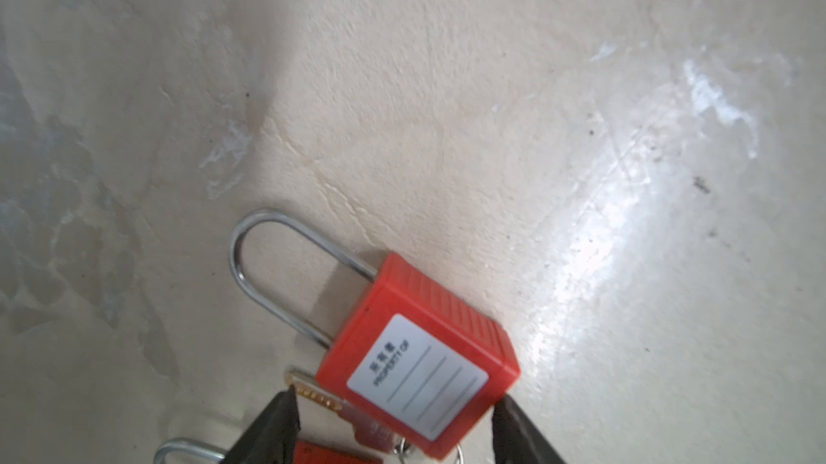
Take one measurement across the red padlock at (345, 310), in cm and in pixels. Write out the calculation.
Actual size ≈ 9.3 cm
Edge pixels: (233, 233), (488, 409)
Size in pixels = √((488 − 233)² + (409 − 233)²) = 310 px
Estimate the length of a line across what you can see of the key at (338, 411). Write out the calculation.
Actual size ≈ 4.9 cm
Edge pixels: (285, 375), (395, 451)
Size in pixels = √((395 − 285)² + (451 − 375)²) = 134 px
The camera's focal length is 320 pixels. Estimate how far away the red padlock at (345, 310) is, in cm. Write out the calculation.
Depth = focal length × actual size / size in pixels = 320 × 9.3 / 310 = 9.6 cm
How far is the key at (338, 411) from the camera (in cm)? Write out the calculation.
Depth = focal length × actual size / size in pixels = 320 × 4.9 / 134 = 11.7 cm
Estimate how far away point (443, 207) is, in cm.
9.7
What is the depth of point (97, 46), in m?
0.10
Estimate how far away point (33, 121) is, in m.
0.10
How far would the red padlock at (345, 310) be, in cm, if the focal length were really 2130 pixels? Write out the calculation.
Depth = focal length × actual size / size in pixels = 2130 × 9.3 / 310 = 63.9 cm
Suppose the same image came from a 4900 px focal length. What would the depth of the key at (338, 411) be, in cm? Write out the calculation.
Depth = focal length × actual size / size in pixels = 4900 × 4.9 / 134 = 179.2 cm
